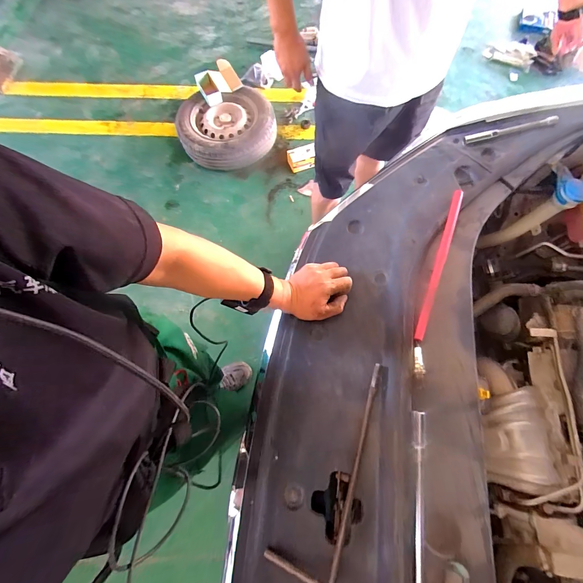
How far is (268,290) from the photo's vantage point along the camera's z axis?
50.1 cm

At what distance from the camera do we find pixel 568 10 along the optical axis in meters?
0.639

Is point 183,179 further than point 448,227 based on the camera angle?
Yes

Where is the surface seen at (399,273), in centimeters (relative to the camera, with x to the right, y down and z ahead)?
(19.6, -3.4, 52.4)

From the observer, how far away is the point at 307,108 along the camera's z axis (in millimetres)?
1747

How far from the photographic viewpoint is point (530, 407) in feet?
1.794

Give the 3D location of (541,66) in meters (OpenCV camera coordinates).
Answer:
(1.680, -1.513, 1.814)

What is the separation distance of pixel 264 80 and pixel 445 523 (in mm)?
2175

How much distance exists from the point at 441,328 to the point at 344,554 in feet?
1.153

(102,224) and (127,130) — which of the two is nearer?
(102,224)

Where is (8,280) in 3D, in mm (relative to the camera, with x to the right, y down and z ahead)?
(-193, -8, 219)

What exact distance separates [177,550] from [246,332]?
782mm

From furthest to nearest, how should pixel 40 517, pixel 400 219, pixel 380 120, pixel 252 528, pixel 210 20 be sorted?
pixel 210 20
pixel 380 120
pixel 400 219
pixel 252 528
pixel 40 517

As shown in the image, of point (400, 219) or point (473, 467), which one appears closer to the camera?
point (473, 467)

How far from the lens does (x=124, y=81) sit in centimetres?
181.4

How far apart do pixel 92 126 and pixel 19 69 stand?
66.6 cm

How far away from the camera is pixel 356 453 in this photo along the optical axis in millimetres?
459

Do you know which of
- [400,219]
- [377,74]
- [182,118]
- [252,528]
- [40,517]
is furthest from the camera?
[182,118]

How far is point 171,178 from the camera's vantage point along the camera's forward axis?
165.9 centimetres

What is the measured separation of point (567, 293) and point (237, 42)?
2.287 m

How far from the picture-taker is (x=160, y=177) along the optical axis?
1.667 meters

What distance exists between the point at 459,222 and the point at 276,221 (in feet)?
3.714

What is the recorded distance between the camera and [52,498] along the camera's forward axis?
0.822 ft
